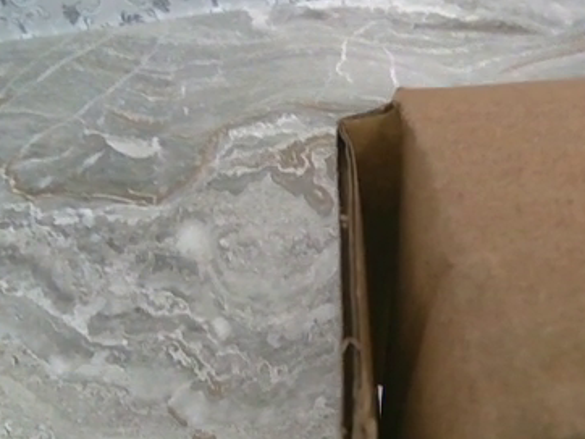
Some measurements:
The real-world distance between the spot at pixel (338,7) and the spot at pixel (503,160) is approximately 31.8 cm.
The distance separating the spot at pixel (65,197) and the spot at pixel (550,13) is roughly 26.9 cm.
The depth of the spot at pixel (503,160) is 7.8 cm.
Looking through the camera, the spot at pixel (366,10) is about 36.9 cm away.
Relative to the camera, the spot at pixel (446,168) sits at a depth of 7.9 cm.
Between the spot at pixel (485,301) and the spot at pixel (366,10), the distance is 33.4 cm.
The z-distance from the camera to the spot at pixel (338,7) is 37.5 cm.
